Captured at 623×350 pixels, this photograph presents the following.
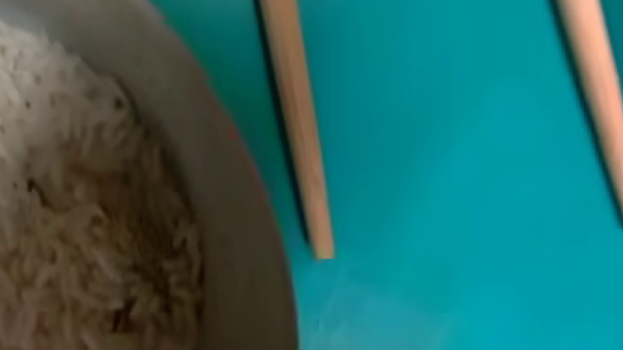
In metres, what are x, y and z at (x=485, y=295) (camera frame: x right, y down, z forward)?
(0.035, 0.025, 0.130)

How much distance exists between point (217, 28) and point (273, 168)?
0.091 feet

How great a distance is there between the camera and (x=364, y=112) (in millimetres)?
117

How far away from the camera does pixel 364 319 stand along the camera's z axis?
0.414 ft

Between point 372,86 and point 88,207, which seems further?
point 372,86

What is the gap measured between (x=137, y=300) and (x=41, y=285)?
15mm

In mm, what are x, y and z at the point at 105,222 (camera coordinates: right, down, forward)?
(-34, 8, 96)

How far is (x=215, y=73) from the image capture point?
0.357 feet

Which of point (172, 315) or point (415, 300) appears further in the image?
point (415, 300)

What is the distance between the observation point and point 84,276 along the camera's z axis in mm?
94

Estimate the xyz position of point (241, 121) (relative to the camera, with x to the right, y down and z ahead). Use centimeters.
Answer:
(-1.3, -1.0, 11.1)

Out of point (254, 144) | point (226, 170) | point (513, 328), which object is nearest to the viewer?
point (226, 170)

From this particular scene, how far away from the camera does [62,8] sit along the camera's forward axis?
8.9cm

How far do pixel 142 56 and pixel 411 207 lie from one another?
0.200 feet

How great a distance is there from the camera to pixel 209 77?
10.9 centimetres

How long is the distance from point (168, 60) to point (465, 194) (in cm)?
6.6

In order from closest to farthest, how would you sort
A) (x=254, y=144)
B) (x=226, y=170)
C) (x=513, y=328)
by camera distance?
1. (x=226, y=170)
2. (x=254, y=144)
3. (x=513, y=328)

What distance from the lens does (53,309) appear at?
0.09 metres

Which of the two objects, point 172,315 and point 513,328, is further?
point 513,328

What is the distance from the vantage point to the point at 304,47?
0.367 ft

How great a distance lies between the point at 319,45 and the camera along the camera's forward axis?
11.3cm

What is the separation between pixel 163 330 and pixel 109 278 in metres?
0.01

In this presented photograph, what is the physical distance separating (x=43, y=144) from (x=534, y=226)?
0.10 metres
